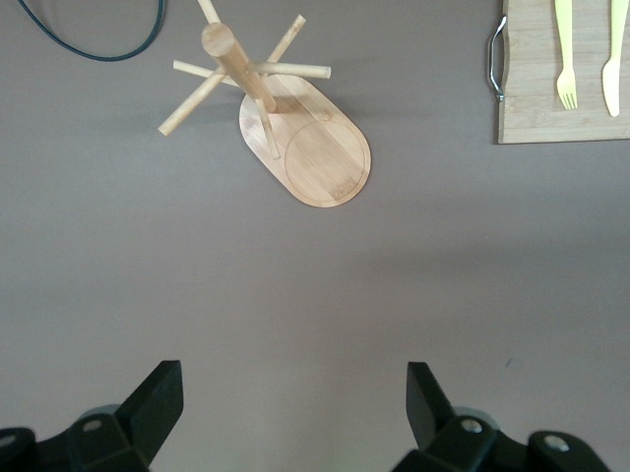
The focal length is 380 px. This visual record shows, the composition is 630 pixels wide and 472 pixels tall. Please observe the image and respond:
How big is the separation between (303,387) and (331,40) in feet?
1.814

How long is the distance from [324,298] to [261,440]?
283mm

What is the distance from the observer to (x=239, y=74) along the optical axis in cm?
34.3

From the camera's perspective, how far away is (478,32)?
21.72 inches

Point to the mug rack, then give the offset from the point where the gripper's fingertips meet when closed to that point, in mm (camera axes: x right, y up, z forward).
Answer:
[281,118], offset (-44, 242, 399)

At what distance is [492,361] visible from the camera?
64.0 cm

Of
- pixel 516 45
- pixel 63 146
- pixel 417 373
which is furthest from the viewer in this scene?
pixel 63 146

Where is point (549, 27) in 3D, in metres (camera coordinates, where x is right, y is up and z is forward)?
(0.328, 0.303, 0.536)

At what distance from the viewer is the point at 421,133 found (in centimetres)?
57.6

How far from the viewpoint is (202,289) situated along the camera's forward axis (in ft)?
2.027

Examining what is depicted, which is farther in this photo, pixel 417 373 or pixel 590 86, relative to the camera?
pixel 590 86

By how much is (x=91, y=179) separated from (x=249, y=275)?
0.287m

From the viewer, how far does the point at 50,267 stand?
2.005ft

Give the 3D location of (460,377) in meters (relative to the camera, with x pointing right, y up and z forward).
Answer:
(0.241, -0.233, 0.645)

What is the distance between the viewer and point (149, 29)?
55.1cm

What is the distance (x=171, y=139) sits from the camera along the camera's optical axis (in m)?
0.577

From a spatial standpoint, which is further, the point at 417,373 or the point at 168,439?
the point at 168,439

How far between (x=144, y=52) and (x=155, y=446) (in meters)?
0.588
